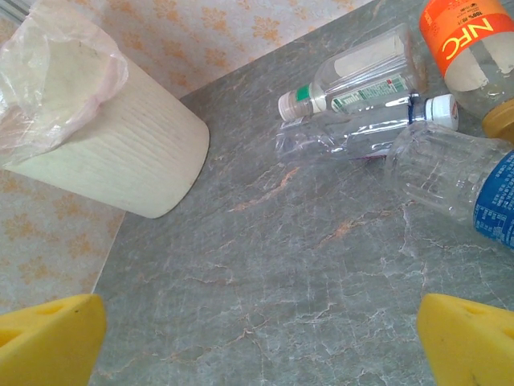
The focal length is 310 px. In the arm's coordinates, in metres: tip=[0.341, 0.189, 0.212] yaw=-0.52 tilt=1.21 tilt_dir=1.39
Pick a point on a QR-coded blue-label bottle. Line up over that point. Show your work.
QR-coded blue-label bottle: at (493, 216)
Spot straight below the gripper: (449, 369)
Gap right in the image ≈ 0.063 m
Gap up in the image ≈ 0.071 m
Image right, in the arm's axes = (cos(yaw), sin(yaw)) = (cos(-0.52), sin(-0.52)) = (0.868, -0.497)
Image up, in the arm's axes = (-sin(yaw), cos(yaw)) = (0.497, 0.868)
Move = gap right × image right + gap up × image up = 0.063 × (0.868, -0.497) + 0.071 × (0.497, 0.868) = (0.090, 0.030) m
New position = tip + move = (0.341, 0.189) + (0.090, 0.030) = (0.431, 0.219) m
Length of the move = √(0.090² + 0.030²) = 0.095 m
Lined up to begin with (within 0.02 m)? 0.095 ≥ 0.02, so no
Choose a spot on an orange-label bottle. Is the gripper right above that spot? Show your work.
Orange-label bottle: at (452, 24)
Spot straight below the gripper: (449, 369)
Gap right in the image ≈ 0.099 m
Gap up in the image ≈ 0.238 m
Image right, in the arm's axes = (cos(yaw), sin(yaw)) = (cos(-0.52), sin(-0.52)) = (0.868, -0.497)
Image up, in the arm's axes = (-sin(yaw), cos(yaw)) = (0.497, 0.868)
Move = gap right × image right + gap up × image up = 0.099 × (0.868, -0.497) + 0.238 × (0.497, 0.868) = (0.204, 0.157) m
New position = tip + move = (0.341, 0.189) + (0.204, 0.157) = (0.545, 0.346) m
Length of the move = √(0.204² + 0.157²) = 0.257 m
Lined up (within 0.02 m)? 0.257 ≥ 0.02, so no
